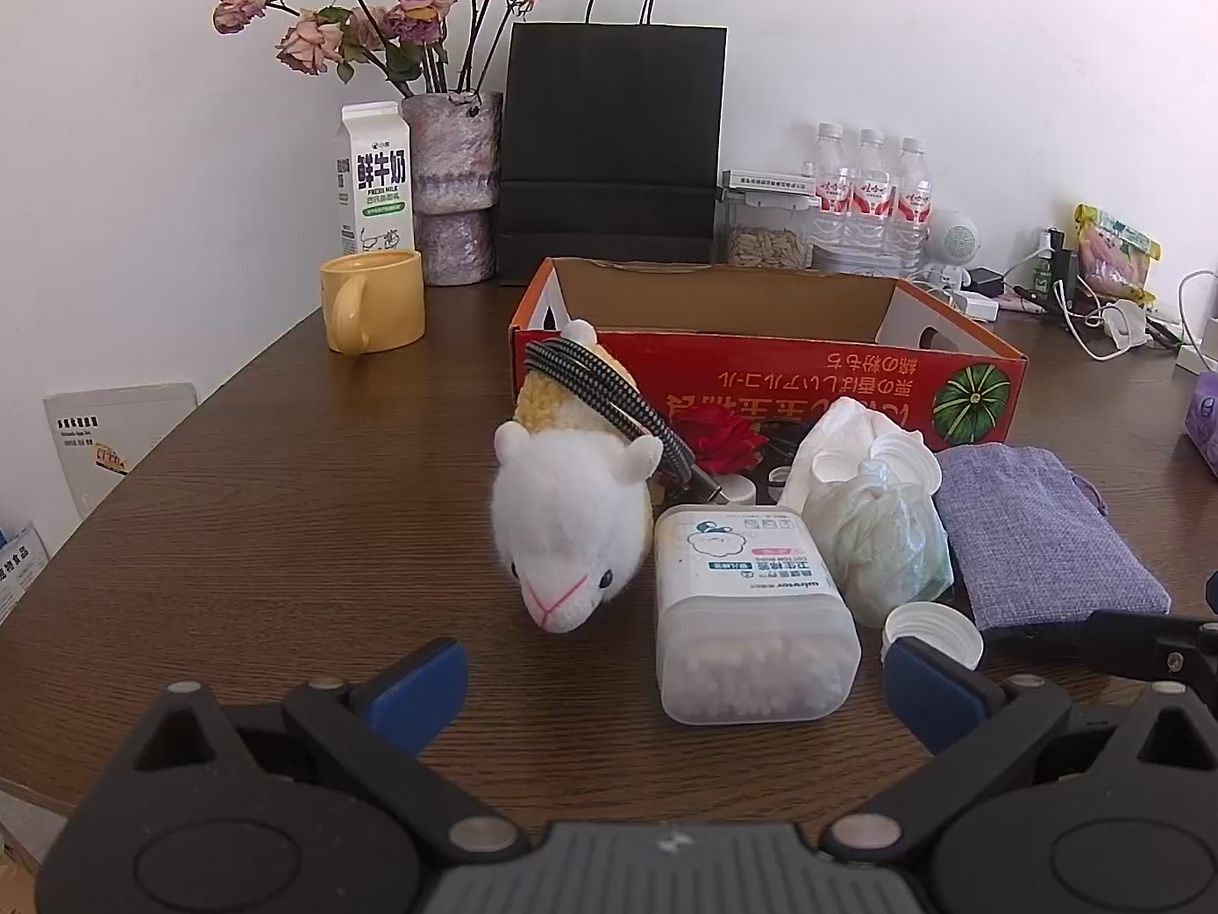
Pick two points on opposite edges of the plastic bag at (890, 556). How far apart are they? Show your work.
Real size ≈ 5.6 cm
Opposite edges: (851, 478), (913, 600)
Size in the image = √((913 − 851)² + (600 − 478)²) = 137 px
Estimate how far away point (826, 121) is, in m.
0.79
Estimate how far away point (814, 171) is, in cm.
80.0
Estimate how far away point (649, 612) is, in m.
0.26
